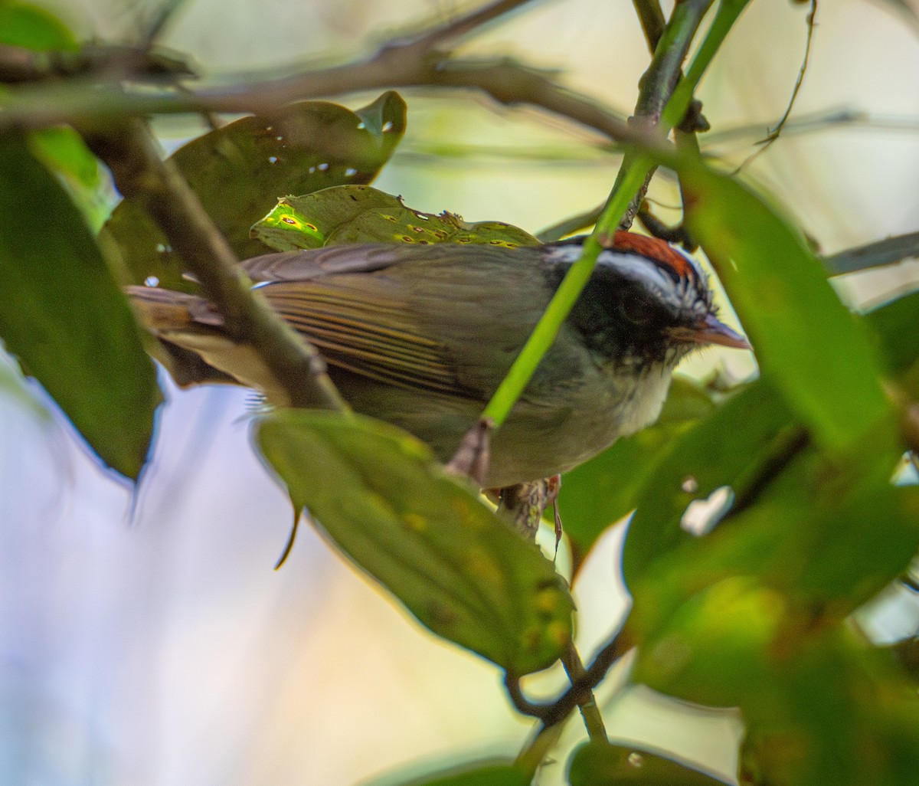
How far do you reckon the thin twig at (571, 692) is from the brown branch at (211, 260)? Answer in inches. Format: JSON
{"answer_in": 4}
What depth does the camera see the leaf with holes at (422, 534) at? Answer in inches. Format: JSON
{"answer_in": 10}
